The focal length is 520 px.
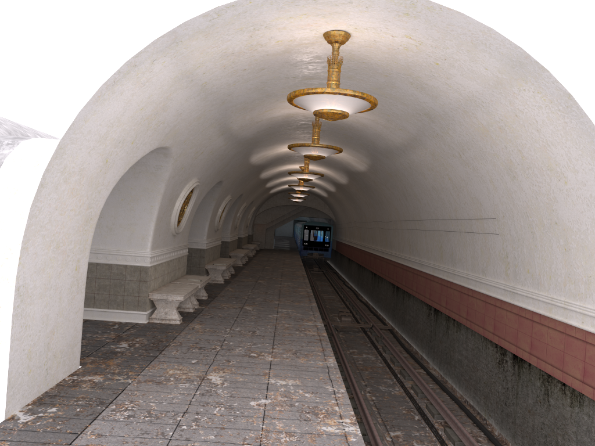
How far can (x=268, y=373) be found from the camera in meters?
6.40

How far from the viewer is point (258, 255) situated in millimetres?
28381

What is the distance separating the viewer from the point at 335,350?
39.5 ft

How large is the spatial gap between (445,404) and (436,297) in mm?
2674

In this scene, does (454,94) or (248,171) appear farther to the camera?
(248,171)

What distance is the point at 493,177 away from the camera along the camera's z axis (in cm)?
719

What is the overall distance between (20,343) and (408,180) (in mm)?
8622

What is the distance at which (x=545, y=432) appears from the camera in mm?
6370

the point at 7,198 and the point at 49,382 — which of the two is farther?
the point at 7,198

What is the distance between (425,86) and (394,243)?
9.28 metres

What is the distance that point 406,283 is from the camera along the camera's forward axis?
45.2ft

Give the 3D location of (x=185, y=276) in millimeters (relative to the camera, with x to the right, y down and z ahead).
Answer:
(-2561, 1217, 11797)

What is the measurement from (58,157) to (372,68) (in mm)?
4008

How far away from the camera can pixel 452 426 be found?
7551mm

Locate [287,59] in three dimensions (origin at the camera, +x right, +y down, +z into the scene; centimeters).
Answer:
(-12, -206, 650)

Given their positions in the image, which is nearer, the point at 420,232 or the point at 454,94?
the point at 454,94

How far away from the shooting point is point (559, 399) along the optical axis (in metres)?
6.12

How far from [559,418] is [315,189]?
22.7 metres

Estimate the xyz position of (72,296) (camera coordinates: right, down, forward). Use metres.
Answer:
(-2.51, 0.82, 5.74)

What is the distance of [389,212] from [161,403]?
11.2 metres

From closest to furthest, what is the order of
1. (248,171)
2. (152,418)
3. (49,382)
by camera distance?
(152,418)
(49,382)
(248,171)

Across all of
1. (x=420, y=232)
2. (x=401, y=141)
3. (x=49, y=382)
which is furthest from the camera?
(x=420, y=232)

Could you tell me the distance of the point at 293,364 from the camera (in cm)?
690
